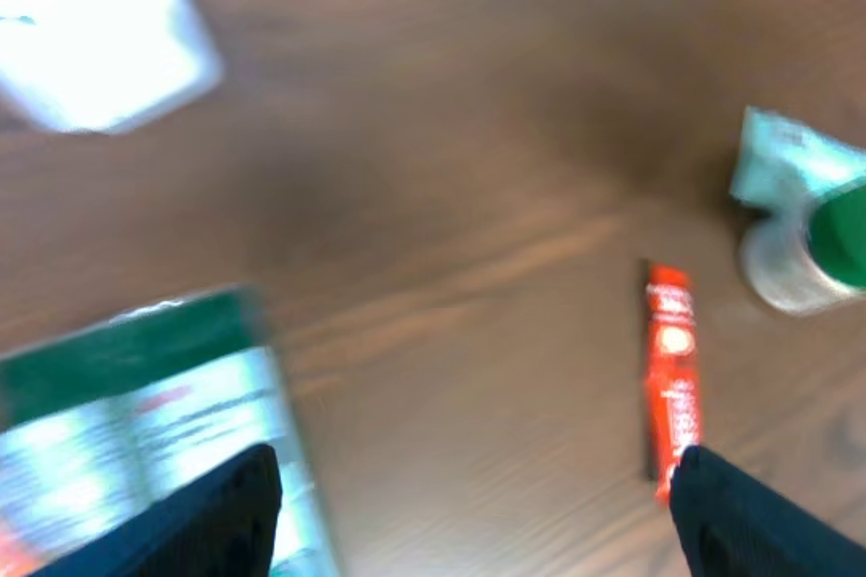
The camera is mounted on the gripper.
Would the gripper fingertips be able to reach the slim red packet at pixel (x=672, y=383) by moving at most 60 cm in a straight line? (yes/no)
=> Yes
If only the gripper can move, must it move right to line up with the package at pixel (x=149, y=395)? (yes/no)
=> No
